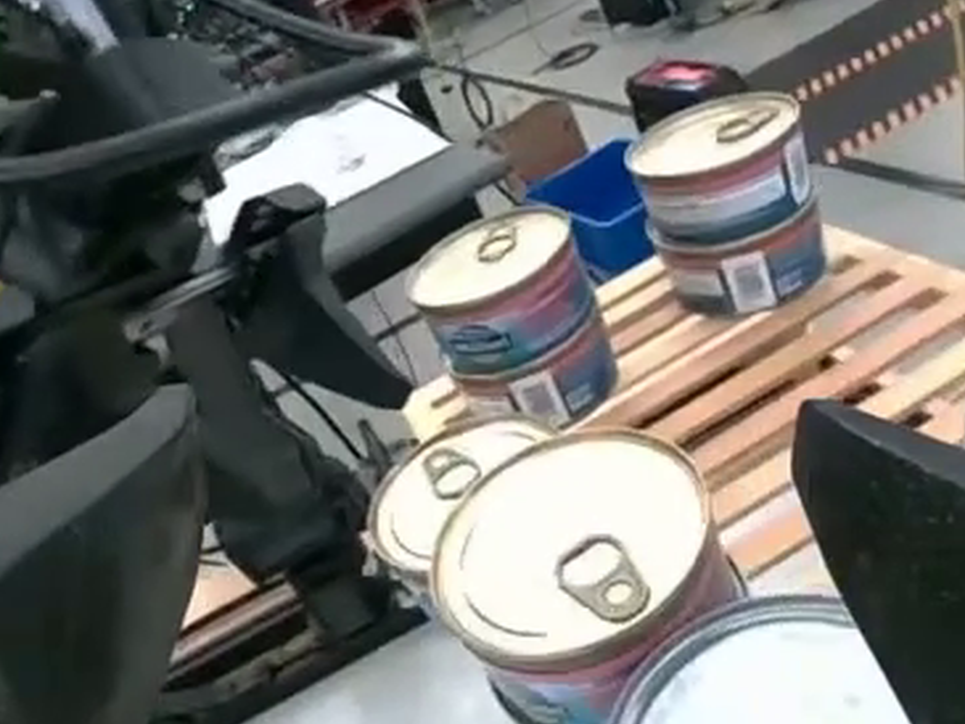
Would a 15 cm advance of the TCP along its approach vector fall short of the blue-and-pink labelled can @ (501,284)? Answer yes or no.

yes

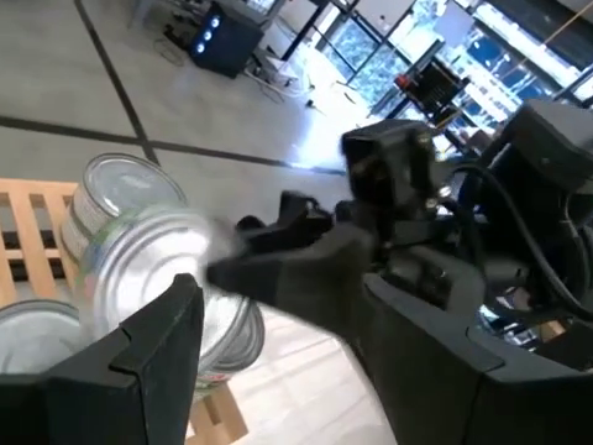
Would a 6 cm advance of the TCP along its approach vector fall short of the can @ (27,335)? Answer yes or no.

yes

